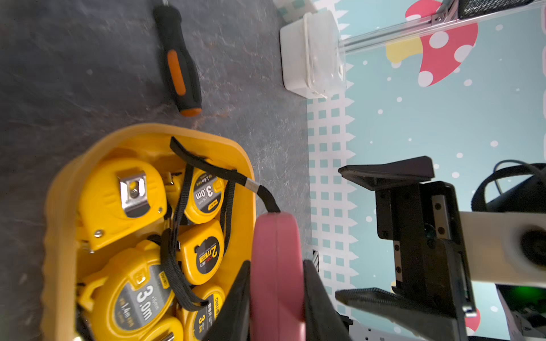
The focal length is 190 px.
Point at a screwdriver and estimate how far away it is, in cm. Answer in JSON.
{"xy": [181, 70], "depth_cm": 18.7}
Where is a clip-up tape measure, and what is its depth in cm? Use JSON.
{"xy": [131, 300], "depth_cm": 13.7}
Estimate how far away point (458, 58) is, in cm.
56.8
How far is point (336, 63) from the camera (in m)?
0.46
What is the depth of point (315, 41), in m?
0.44
